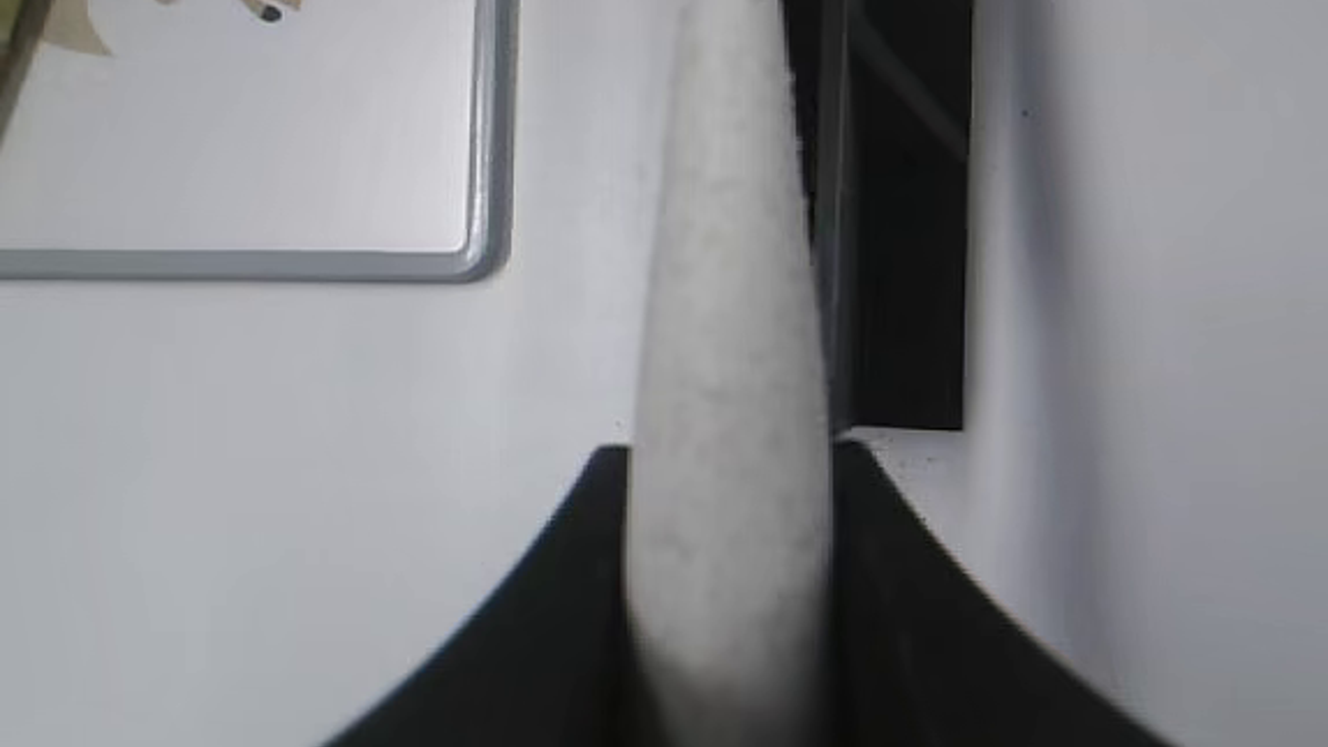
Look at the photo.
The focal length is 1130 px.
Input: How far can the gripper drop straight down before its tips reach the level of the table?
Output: The drop is 208 millimetres.
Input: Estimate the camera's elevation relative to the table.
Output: The camera is at 329 millimetres.
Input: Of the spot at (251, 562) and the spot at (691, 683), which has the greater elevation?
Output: The spot at (691, 683) is higher.
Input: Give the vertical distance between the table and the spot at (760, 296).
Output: It's 227 millimetres up.
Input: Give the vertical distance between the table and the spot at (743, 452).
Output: It's 234 millimetres up.
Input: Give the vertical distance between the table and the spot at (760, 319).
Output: It's 228 millimetres up.
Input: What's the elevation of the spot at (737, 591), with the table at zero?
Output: It's 239 millimetres up.
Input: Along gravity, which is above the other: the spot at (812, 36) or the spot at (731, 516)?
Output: The spot at (731, 516) is higher.
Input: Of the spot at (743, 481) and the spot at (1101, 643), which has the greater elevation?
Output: The spot at (743, 481) is higher.
